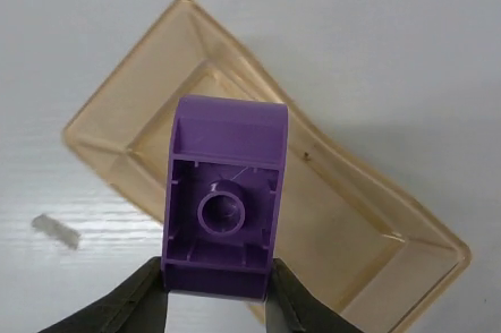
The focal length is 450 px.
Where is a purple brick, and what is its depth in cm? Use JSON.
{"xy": [227, 161], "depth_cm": 11.9}
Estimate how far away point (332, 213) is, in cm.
24.2
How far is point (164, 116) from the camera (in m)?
0.25
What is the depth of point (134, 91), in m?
0.20
